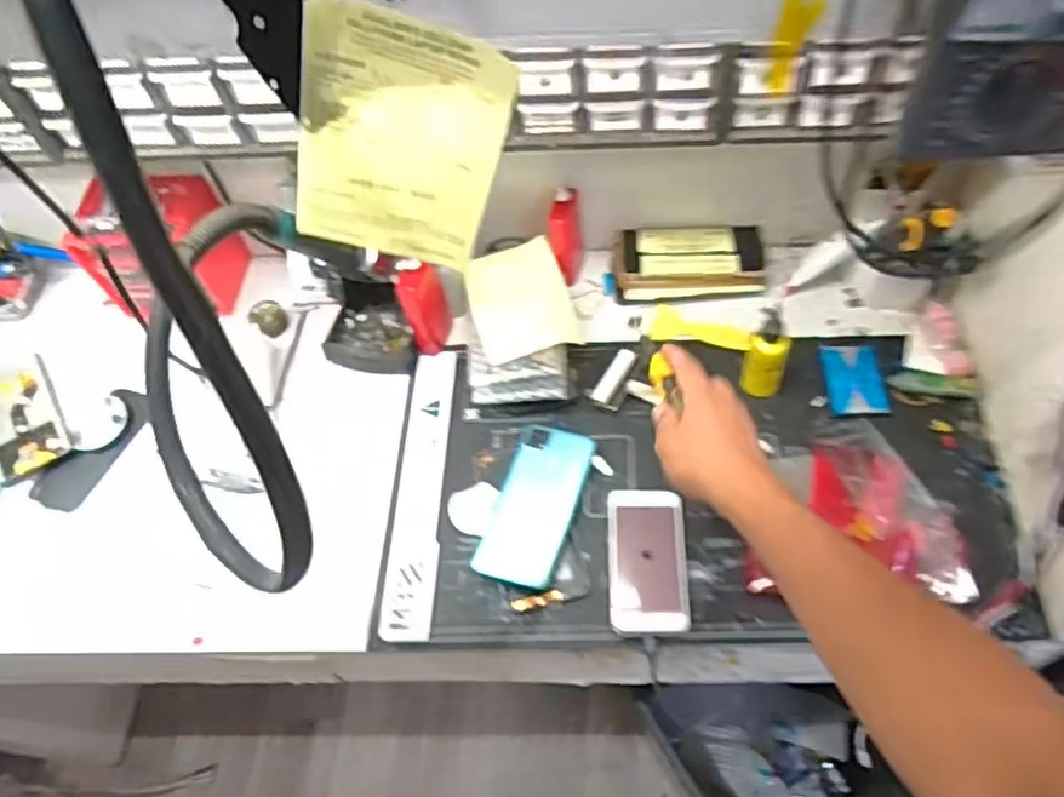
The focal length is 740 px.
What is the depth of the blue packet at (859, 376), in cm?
77.3
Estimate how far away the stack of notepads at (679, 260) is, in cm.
83.6
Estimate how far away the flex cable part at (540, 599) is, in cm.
67.1
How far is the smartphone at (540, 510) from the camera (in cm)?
71.4
